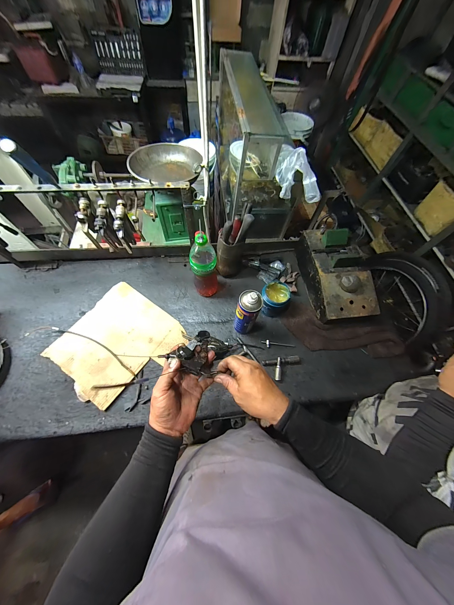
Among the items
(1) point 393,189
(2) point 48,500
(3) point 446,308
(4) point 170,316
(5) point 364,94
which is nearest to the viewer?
(4) point 170,316

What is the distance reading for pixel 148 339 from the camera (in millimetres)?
677

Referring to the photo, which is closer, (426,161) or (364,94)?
(426,161)

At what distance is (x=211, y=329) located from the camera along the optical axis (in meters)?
0.72

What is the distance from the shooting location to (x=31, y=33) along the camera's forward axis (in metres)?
1.49

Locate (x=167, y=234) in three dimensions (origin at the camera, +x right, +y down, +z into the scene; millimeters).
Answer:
(-251, -291, 888)

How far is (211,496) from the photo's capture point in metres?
0.28

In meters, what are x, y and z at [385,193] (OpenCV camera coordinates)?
(1.219, -0.833, 1.604)

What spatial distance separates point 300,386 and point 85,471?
4.547 feet

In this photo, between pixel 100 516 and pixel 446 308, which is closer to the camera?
pixel 100 516

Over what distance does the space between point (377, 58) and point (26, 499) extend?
10.749 ft

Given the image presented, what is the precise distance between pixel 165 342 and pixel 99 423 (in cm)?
27.6

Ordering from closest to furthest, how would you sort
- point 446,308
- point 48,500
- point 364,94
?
1. point 48,500
2. point 446,308
3. point 364,94

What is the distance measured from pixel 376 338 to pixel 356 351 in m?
0.09

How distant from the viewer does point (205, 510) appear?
265mm

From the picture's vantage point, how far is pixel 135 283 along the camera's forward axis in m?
0.78

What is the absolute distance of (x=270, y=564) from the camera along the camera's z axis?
0.638ft

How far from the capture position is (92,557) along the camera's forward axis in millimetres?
284

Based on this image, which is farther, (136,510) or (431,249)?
(431,249)

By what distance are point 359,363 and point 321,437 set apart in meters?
0.44

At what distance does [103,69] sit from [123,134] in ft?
1.45

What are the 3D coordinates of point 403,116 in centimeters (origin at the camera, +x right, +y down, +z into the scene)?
(110.4, -116.3, 130.5)

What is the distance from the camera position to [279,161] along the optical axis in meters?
0.62
